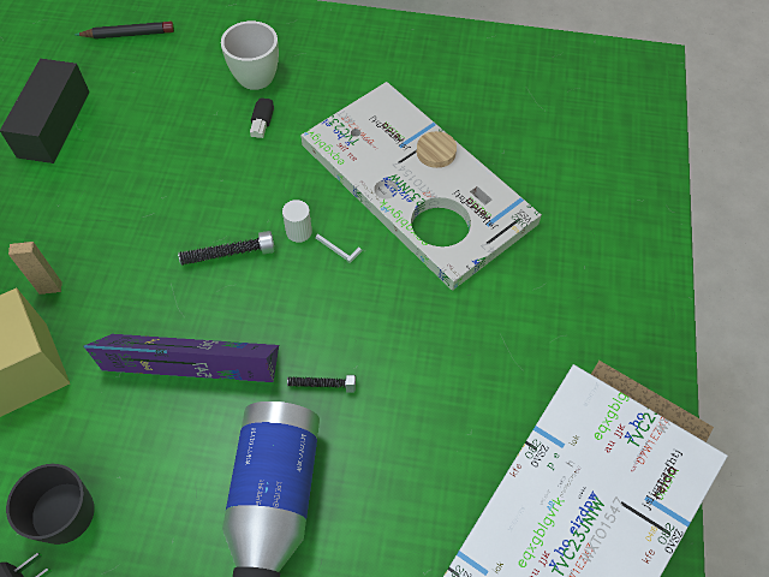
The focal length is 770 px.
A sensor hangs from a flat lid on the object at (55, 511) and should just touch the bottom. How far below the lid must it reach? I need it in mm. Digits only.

31

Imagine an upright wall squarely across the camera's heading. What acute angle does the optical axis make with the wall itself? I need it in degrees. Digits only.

30

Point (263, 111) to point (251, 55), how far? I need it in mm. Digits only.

75

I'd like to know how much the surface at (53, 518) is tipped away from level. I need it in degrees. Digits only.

0

